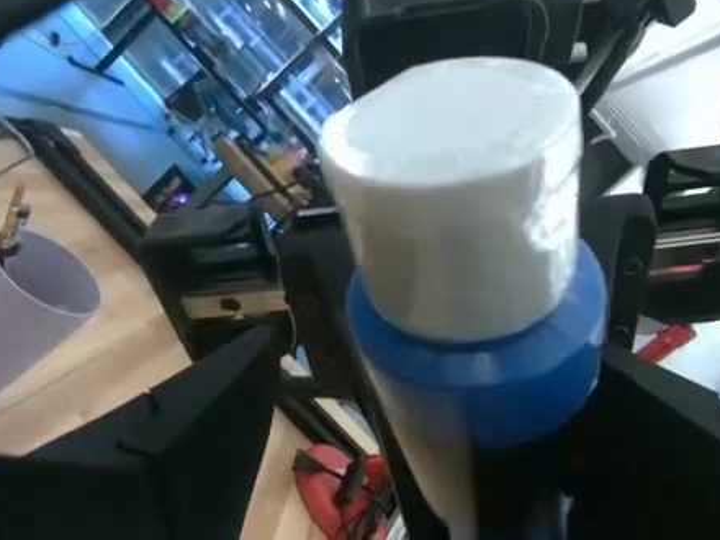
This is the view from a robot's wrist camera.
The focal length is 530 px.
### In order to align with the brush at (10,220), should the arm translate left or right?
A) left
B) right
A)

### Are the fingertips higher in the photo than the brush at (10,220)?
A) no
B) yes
A)

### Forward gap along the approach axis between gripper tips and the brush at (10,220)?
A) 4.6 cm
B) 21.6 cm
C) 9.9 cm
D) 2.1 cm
B)

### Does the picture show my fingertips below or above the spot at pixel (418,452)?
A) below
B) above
B)

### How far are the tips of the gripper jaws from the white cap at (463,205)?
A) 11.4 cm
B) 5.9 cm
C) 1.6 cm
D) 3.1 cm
B)

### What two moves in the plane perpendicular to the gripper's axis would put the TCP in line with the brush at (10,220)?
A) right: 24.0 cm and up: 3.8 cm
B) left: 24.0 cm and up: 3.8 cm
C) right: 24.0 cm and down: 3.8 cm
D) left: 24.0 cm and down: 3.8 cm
D)

